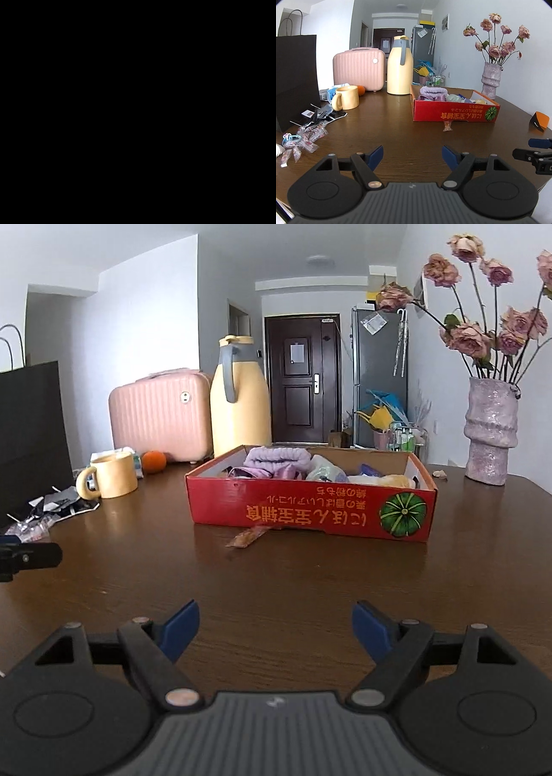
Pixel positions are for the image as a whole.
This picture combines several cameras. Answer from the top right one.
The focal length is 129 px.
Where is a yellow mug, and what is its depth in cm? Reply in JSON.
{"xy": [346, 98], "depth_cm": 44.0}
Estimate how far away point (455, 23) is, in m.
1.622
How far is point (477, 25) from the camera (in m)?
1.068
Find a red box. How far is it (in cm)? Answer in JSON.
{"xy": [455, 113], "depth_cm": 40.1}
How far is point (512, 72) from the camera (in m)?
0.709
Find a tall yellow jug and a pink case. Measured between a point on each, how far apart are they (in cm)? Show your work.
Tall yellow jug: pixel (400, 67), depth ≈ 60.3 cm
Pink case: pixel (358, 68), depth ≈ 61.6 cm
Difference in the image plane ≈ 22.8 cm
Depth difference = 61.6 - 60.3 = 1.3 cm
Straight-line distance = sqrt(difference in the image plane^2 + depth difference^2) = sqrt(22.8^2 + 1.3^2) = 22.8 cm
